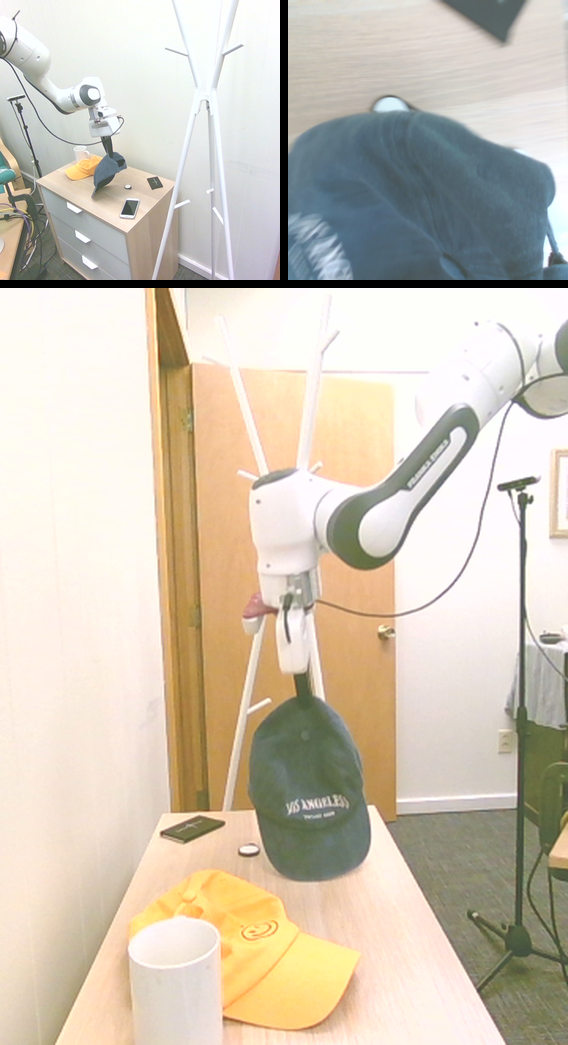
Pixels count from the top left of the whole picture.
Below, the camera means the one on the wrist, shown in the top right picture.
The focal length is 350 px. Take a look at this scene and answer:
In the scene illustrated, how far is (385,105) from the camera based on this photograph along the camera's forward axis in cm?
32.9

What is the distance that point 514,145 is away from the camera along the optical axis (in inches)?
14.13

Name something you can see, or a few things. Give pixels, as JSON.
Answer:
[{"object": "cap", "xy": [414, 198]}]

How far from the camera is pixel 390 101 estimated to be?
330mm

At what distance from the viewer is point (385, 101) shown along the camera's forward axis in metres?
0.33

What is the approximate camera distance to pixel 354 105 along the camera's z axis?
339 millimetres
